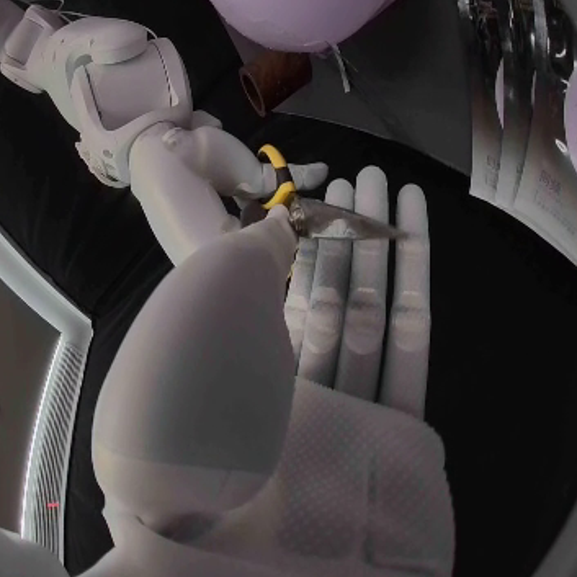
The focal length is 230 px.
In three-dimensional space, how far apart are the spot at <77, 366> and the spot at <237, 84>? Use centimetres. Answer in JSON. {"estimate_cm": 166.9}
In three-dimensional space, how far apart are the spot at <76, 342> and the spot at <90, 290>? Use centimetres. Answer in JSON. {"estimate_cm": 30.7}
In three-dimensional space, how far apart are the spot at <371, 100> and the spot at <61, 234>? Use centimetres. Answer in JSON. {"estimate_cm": 159.5}
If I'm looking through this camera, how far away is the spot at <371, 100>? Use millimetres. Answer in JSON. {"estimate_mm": 254}
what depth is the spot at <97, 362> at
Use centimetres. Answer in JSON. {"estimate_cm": 96.3}
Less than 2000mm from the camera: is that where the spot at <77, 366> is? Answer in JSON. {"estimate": true}
